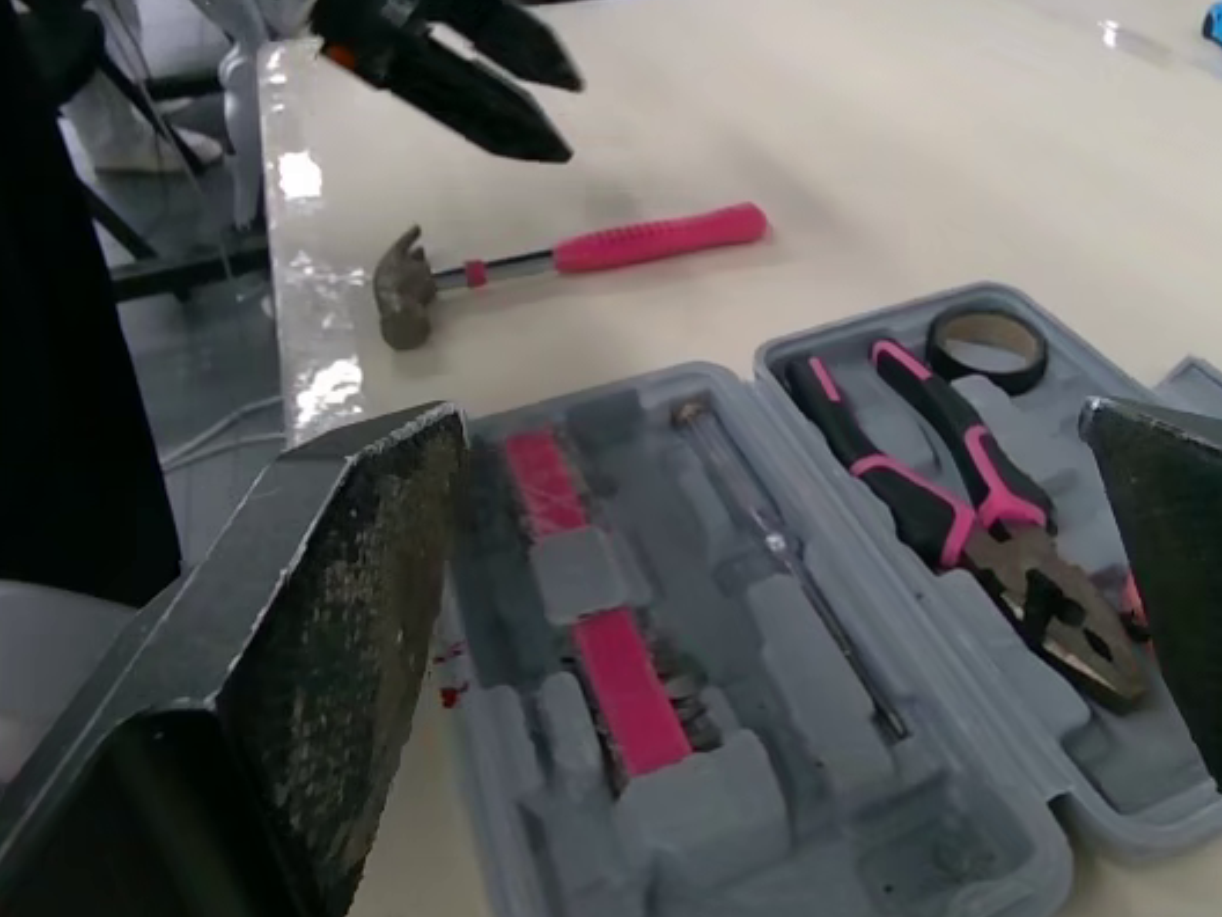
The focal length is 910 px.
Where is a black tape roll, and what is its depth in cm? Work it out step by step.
Position in the image: (989, 327)
Opposite edges: (928, 333), (1048, 361)
Span in the image = √((1048 - 928)² + (361 - 333)²) = 123 px
True span ≈ 4.4 cm
Depth = focal length · true span / span in the image = 910 · 4.4 / 123 = 32.6 cm
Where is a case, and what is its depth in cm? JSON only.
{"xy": [885, 786], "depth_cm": 21.1}
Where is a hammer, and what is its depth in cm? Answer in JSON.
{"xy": [406, 283], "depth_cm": 37.6}
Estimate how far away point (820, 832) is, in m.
0.208
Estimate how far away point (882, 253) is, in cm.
43.2
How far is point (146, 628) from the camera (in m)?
0.059
